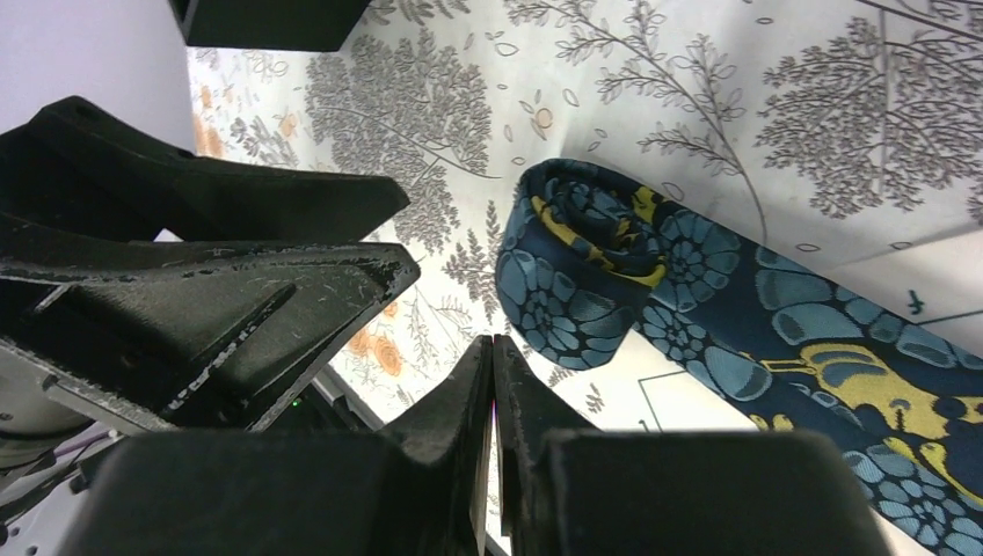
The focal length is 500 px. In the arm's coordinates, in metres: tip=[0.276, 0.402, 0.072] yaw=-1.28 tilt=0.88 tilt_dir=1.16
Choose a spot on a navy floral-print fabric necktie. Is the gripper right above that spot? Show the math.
Navy floral-print fabric necktie: at (616, 263)
Going straight down, the gripper lands at: (530, 327)
Gap right in the image ≈ 0.023 m
Gap up in the image ≈ 0.024 m
Image right, in the arm's axes = (cos(yaw), sin(yaw)) = (cos(-1.28), sin(-1.28)) = (0.287, -0.958)
Image up, in the arm's axes = (-sin(yaw), cos(yaw)) = (0.958, 0.287)
Move = gap right × image right + gap up × image up = 0.023 × (0.287, -0.958) + 0.024 × (0.958, 0.287) = (0.030, -0.015) m
Goal = tip + move = (0.276, 0.402) + (0.030, -0.015) = (0.306, 0.387) m
Distance to move = √(0.030² + (-0.015)²) = 0.034 m
Lined up (within 0.02 m)? 0.034 ≥ 0.02, so no
